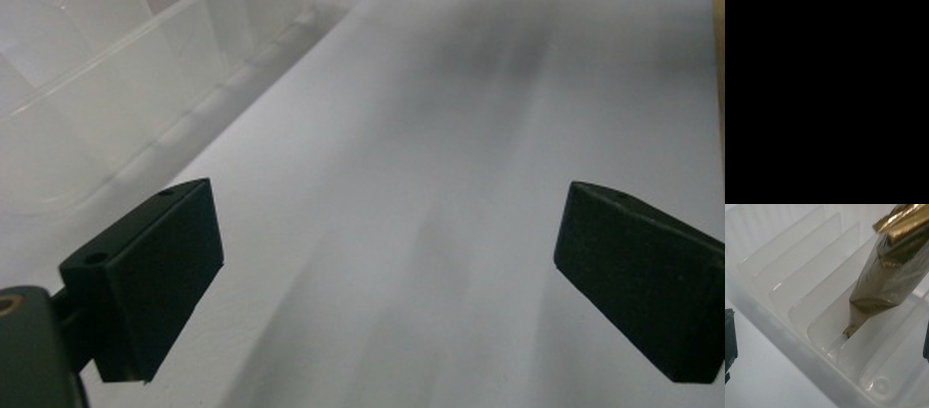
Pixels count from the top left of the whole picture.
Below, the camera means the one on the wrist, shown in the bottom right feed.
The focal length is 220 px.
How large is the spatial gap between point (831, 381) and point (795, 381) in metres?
0.034

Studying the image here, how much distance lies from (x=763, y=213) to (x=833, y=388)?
20.0 centimetres

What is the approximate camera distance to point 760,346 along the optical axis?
0.763 feet

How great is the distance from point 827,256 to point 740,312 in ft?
0.398

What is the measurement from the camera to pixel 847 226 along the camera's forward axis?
0.257 metres

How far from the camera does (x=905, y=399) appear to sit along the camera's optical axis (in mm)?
200

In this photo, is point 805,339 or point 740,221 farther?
point 740,221

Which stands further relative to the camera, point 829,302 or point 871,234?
point 871,234

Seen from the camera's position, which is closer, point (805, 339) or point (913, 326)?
point (805, 339)

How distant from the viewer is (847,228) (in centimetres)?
23.9

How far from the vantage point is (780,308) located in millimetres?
201

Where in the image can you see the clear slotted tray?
[764,241]

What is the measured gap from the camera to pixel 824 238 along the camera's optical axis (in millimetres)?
253

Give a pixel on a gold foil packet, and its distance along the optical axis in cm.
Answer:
(906,251), 9.6 cm

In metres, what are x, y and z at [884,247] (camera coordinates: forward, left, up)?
(0.098, -0.025, 0.025)

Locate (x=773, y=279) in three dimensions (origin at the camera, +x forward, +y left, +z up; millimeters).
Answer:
(220, 54, 26)

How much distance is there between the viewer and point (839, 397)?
0.665 ft

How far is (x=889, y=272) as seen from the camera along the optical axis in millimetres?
112

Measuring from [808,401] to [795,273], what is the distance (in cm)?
11.8
